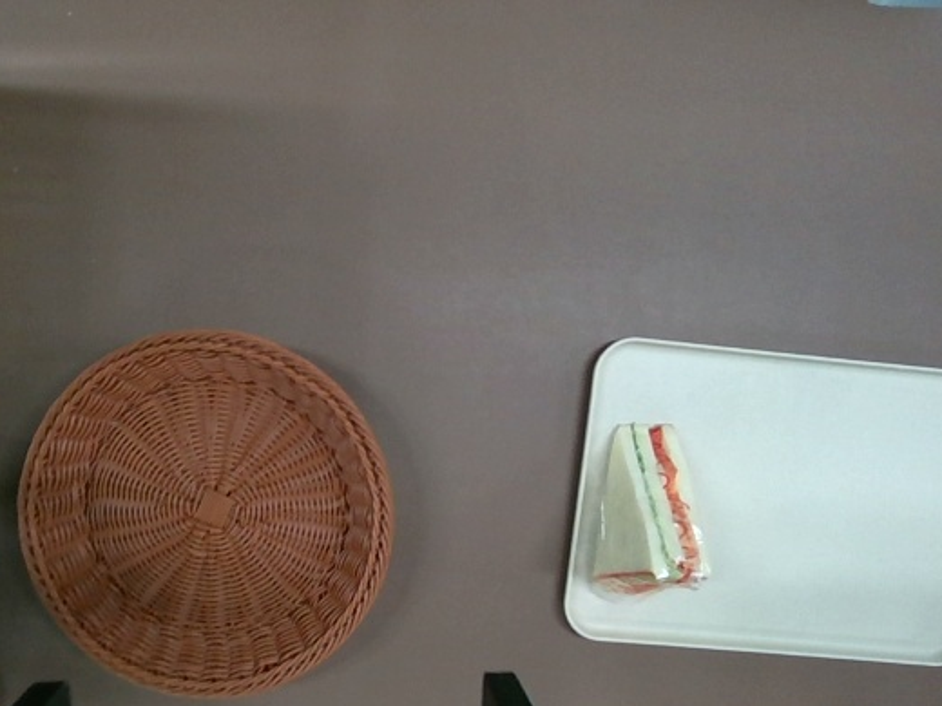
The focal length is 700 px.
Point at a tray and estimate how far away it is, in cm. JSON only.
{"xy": [846, 525], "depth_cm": 62.3}
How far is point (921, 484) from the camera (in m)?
0.62
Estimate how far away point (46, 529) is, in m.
0.56
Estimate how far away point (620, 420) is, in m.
0.61
